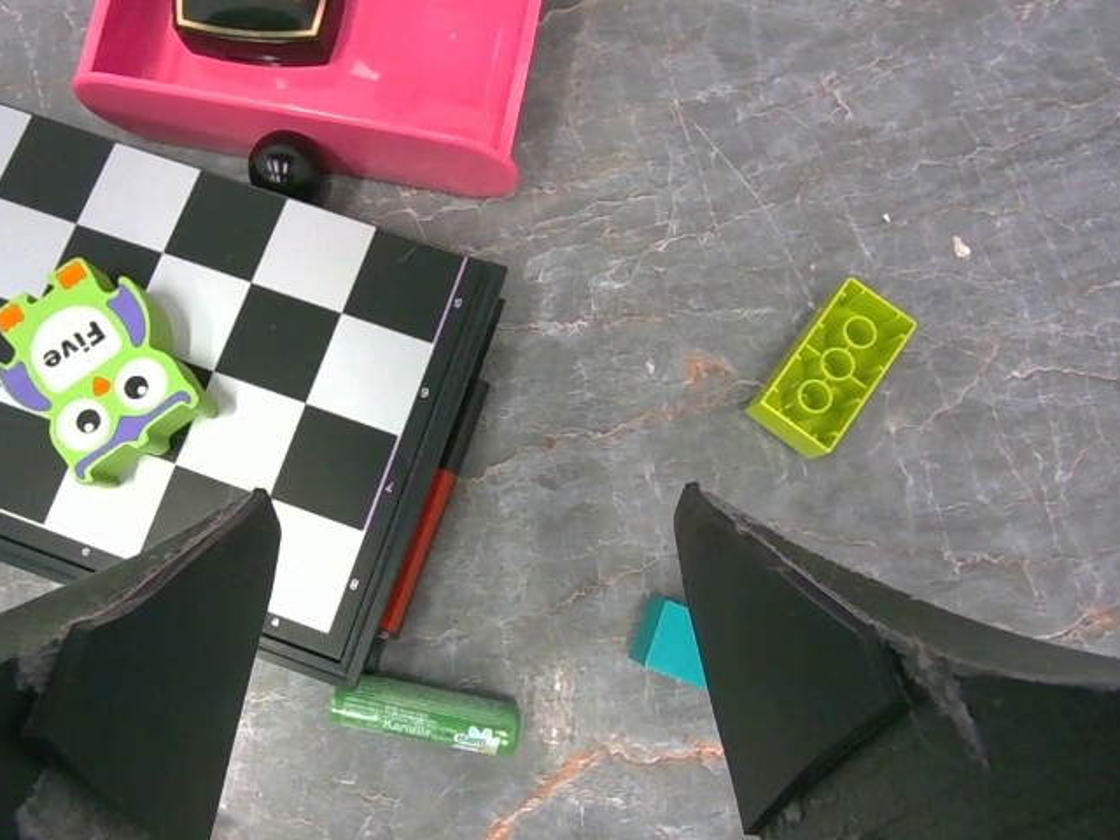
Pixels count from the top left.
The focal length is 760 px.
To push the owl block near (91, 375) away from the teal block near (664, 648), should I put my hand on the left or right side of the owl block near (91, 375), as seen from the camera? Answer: right
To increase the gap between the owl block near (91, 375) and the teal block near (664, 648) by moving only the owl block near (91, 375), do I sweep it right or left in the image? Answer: left
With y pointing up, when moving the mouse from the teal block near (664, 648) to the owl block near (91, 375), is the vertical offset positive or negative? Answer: positive
